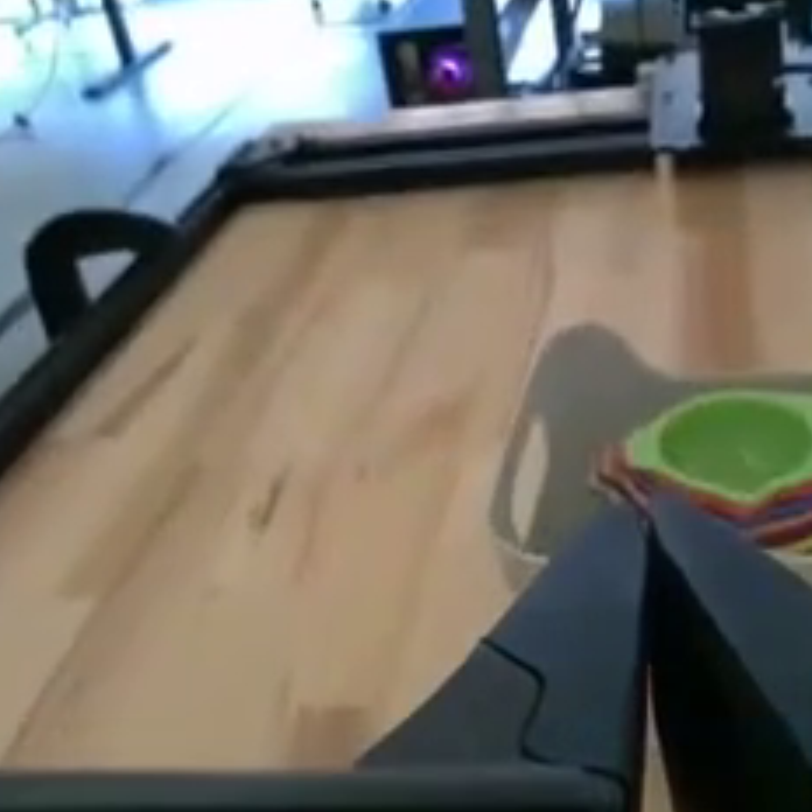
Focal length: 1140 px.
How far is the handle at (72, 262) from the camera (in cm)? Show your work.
True span ≈ 7.9 cm
Opposite edges: (33, 296), (130, 215)
Apparent span = √((130 - 33)² + (296 - 215)²) = 126 px
Depth = focal length × true span / apparent span = 1140 × 7.9 / 126 = 71.5 cm
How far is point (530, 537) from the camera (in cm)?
36.5
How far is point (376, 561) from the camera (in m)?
0.45
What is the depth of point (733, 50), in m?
0.74
